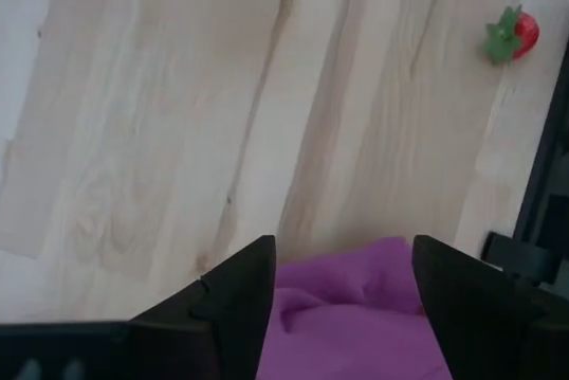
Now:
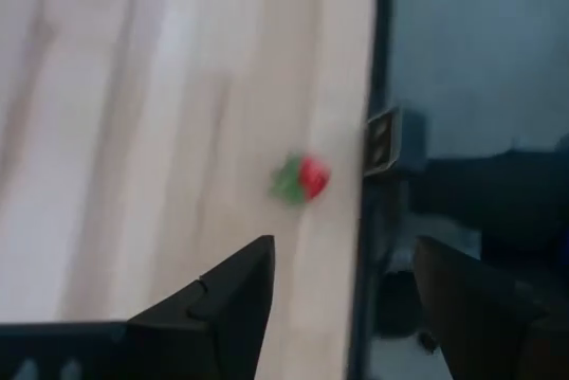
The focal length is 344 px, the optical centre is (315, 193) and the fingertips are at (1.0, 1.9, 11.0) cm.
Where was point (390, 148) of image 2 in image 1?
out of view
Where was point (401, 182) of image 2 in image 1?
out of view
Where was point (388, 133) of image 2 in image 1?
out of view
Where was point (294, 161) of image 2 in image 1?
[512, 13]
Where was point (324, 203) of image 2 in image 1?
[531, 61]
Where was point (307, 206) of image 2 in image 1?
[511, 66]
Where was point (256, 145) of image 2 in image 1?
[475, 4]
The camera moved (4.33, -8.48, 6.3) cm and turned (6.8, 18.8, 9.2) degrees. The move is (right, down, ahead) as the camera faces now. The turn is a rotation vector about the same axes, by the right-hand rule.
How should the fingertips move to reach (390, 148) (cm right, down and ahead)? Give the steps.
Same point in image 1: out of view, so can't triangulate
Estimated depth ≈ 23.3 cm
Right of the camera = (x - centre x) * depth / focal length = (390 - 315) * 23.3 / 344 = 5.1 cm
Down from the camera = (y - centre y) * depth / focal length = (148 - 193) * 23.3 / 344 = -3.0 cm
Offset = (right, down, depth) - fingertips = (5.1, -3.0, 23.3) - (1.0, 1.9, 11.0) = (4.1, -4.9, 12.3) cm
Is that point where the fingertips would close? no
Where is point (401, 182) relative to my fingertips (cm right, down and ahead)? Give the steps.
Same point in image 1: out of view, so can't triangulate
Estimated depth ≈ 24.1 cm
Right of the camera = (x - centre x) * depth / focal length = (401 - 315) * 24.1 / 344 = 6.0 cm
Down from the camera = (y - centre y) * depth / focal length = (182 - 193) * 24.1 / 344 = -0.8 cm
Offset = (right, down, depth) - fingertips = (6.0, -0.8, 24.1) - (1.0, 1.9, 11.0) = (5.0, -2.7, 13.1) cm
Is that point where the fingertips would close? no
